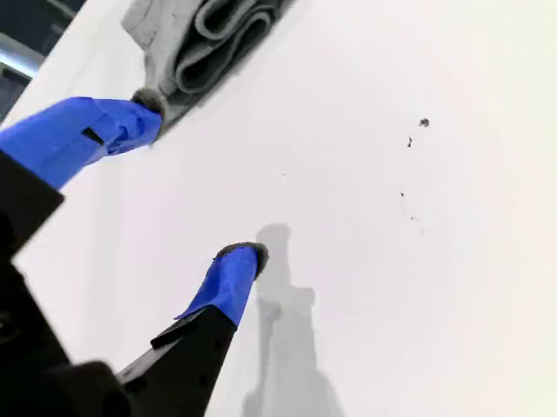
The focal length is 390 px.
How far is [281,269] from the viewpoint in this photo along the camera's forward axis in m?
0.15

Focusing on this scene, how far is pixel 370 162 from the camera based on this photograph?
0.14 meters

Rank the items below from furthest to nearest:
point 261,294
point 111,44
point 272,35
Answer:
1. point 111,44
2. point 272,35
3. point 261,294

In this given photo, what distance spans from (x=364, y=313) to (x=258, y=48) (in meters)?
0.15

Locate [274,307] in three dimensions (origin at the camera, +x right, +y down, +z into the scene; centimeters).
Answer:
(-0.3, 3.7, 14.7)

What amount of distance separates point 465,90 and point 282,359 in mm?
109

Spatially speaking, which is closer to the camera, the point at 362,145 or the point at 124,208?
the point at 362,145

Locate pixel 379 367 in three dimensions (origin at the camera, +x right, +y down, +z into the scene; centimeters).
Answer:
(2.9, 4.6, 11.5)

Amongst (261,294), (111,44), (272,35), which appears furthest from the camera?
(111,44)

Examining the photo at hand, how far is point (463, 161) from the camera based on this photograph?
0.394 ft

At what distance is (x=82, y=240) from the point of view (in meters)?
0.27

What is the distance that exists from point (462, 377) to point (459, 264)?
2.9cm

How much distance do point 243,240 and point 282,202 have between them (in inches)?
0.96

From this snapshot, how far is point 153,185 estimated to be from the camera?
231mm

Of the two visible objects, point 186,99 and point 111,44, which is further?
point 111,44

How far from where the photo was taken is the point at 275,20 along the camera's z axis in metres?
0.20

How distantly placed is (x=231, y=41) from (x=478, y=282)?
171 mm

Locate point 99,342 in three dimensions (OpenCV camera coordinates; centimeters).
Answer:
(-9.8, 7.2, 21.2)

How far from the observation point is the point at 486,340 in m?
0.10

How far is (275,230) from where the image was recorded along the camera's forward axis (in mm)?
160

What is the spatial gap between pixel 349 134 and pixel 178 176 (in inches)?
4.12

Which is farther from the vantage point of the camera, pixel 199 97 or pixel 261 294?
pixel 199 97

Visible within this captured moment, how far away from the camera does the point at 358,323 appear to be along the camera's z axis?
4.88 inches
